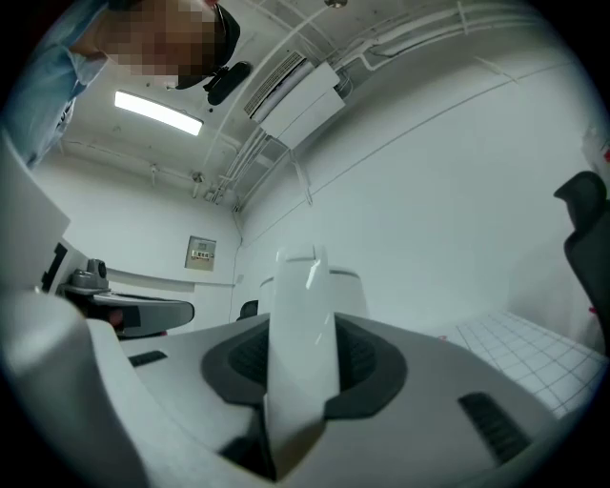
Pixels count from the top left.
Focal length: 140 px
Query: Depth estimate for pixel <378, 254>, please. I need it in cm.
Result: It's 86.4 centimetres away.
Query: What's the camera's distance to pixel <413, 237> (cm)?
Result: Close to 73.0 centimetres.
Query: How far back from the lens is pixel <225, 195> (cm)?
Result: The depth is 220.0 centimetres.
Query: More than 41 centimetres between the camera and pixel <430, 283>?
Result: Yes
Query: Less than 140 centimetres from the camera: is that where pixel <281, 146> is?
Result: No
